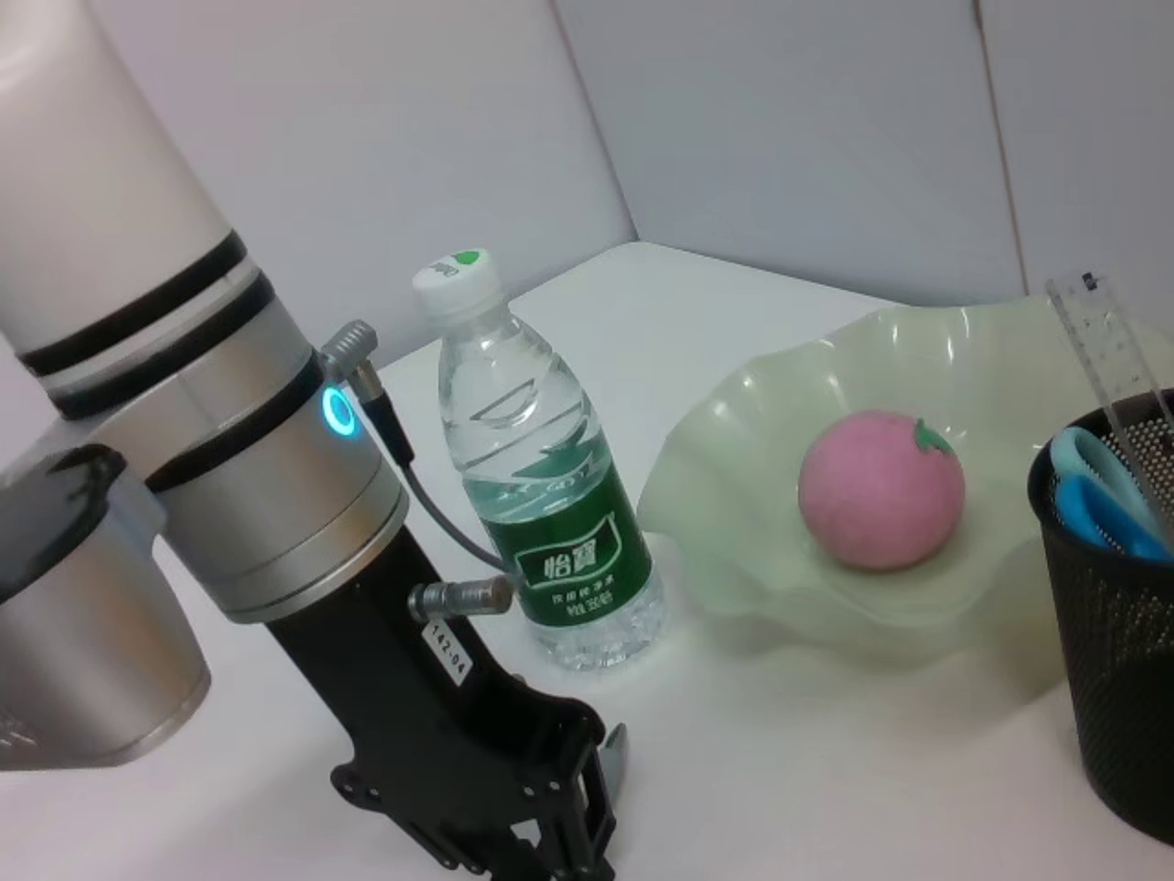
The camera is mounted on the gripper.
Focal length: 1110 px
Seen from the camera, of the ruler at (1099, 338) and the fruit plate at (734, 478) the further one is the fruit plate.
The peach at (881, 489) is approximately 6.3 cm in width.
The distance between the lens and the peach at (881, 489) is 42.4 cm.
